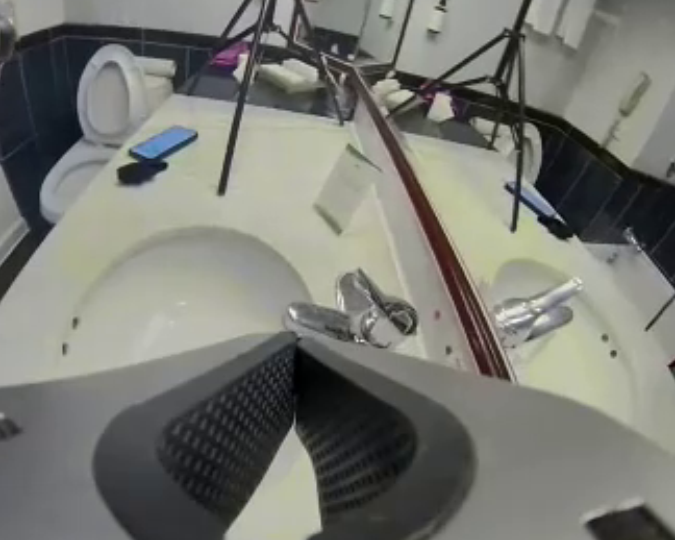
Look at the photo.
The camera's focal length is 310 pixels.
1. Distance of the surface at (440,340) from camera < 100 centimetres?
yes
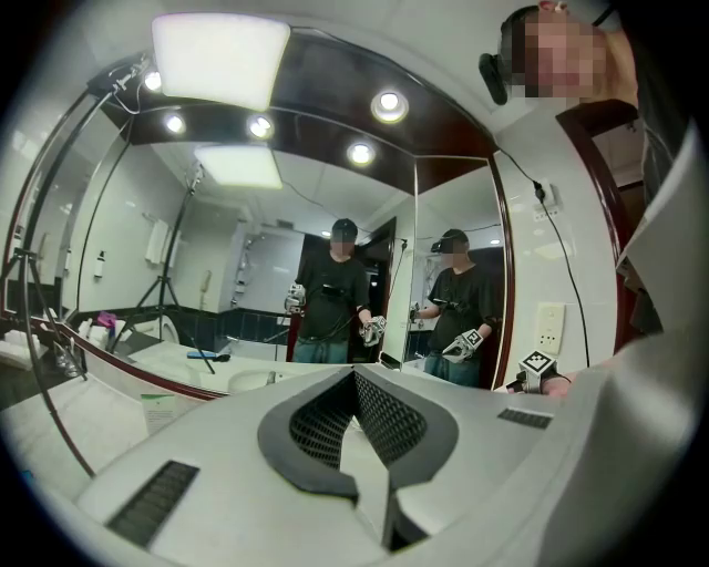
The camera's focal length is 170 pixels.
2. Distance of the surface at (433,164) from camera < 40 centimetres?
no
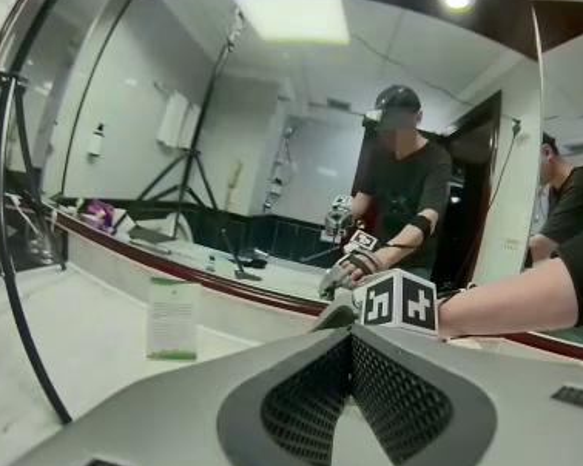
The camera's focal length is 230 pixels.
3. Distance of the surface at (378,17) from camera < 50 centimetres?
no
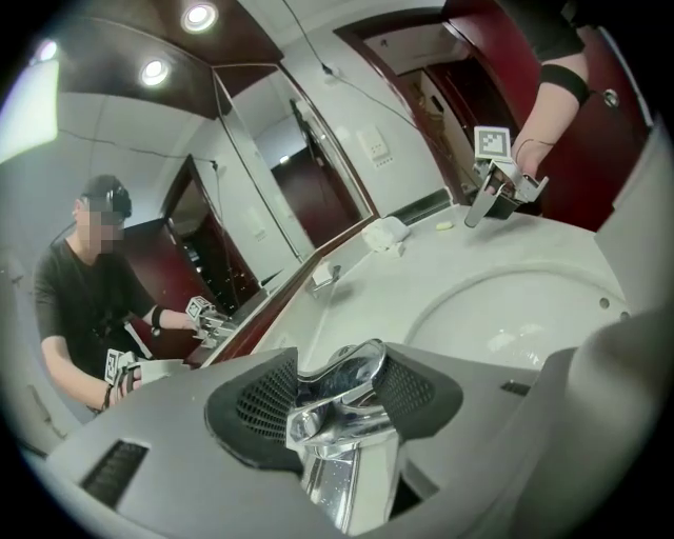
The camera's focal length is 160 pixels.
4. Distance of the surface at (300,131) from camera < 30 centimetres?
no
